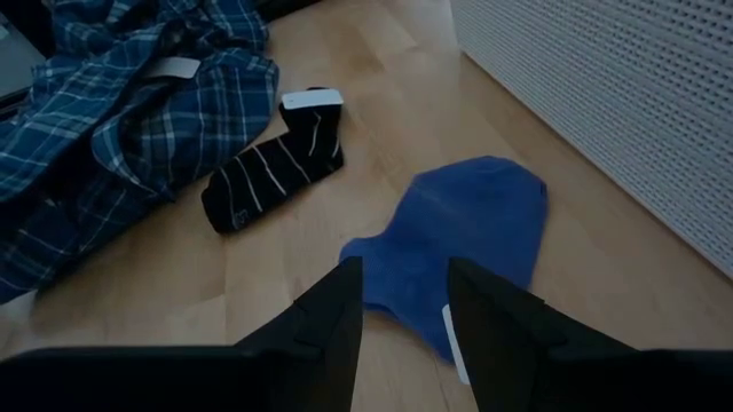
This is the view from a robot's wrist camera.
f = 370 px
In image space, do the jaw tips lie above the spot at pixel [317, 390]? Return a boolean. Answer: True
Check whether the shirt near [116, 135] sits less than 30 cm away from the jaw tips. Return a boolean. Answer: True
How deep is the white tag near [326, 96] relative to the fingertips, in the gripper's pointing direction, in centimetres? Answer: 24.4 cm
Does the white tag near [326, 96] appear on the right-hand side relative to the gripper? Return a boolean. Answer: False
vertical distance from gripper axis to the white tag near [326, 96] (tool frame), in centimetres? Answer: 3.3 cm up
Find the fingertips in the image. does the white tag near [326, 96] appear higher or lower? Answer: Higher
